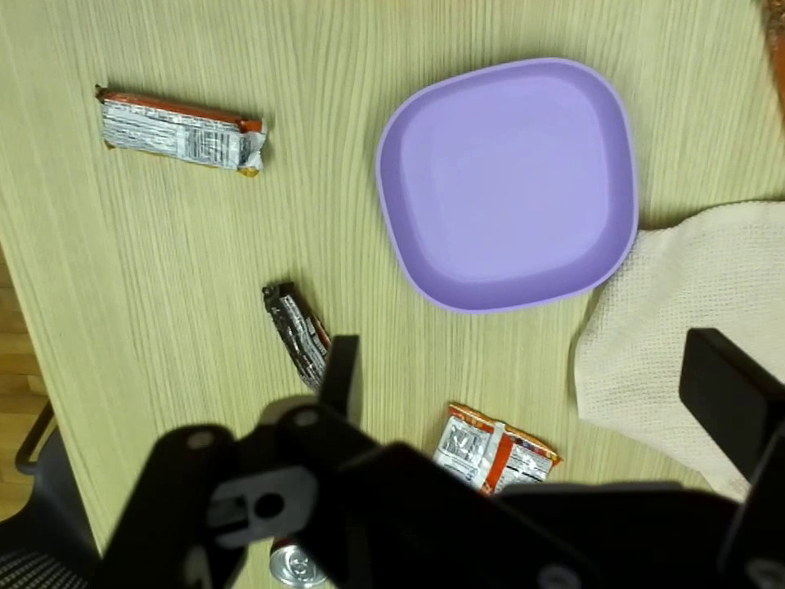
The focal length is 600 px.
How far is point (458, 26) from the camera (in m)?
0.418
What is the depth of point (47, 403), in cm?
141.0
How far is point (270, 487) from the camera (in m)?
0.105
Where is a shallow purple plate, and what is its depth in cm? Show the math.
Position in the image: (508, 178)
Endpoints: (383, 212), (633, 161)
Size in pixels = √((633 − 383)² + (212 − 161)²) = 255 px
Real size ≈ 18.6 cm
Depth = focal length × real size ÷ size in pixels = 600 × 18.6 ÷ 255 = 43.8 cm
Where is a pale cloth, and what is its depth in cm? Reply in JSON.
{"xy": [748, 272], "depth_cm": 48.4}
